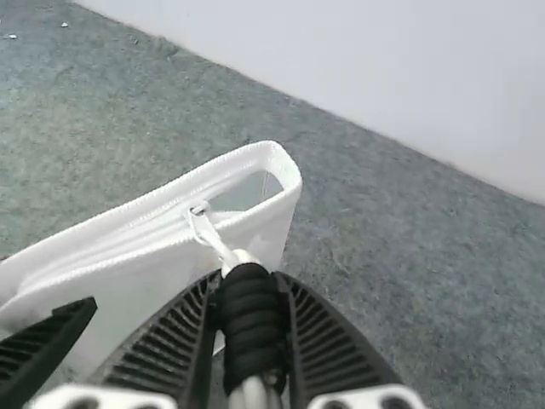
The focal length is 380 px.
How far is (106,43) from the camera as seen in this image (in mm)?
531

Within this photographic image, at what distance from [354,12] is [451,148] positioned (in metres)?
0.189

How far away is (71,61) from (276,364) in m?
0.544

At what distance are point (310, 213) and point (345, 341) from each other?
0.305 meters

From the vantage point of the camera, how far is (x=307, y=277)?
0.356m

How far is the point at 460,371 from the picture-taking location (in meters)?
0.320

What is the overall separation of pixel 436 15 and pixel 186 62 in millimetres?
314

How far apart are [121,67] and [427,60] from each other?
37.7 centimetres

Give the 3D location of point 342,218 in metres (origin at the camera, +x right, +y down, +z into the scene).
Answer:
(0.065, 0.014, 0.396)

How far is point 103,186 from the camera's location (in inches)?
15.87

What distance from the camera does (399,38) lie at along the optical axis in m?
0.383

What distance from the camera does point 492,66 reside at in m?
0.363

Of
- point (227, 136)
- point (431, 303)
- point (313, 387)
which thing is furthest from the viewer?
point (227, 136)

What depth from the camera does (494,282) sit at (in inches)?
14.41

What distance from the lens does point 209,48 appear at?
1.638 feet

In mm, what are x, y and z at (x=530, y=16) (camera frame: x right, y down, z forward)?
(210, -158, 321)

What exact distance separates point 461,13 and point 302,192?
0.220 meters

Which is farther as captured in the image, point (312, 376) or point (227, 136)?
point (227, 136)

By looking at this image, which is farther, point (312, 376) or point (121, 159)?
point (121, 159)

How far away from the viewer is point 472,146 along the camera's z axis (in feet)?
1.419

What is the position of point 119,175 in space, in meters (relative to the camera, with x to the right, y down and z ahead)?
(-0.172, -0.032, 0.412)

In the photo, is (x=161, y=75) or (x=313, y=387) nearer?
(x=313, y=387)

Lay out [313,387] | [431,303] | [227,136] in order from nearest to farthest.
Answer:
[313,387]
[431,303]
[227,136]
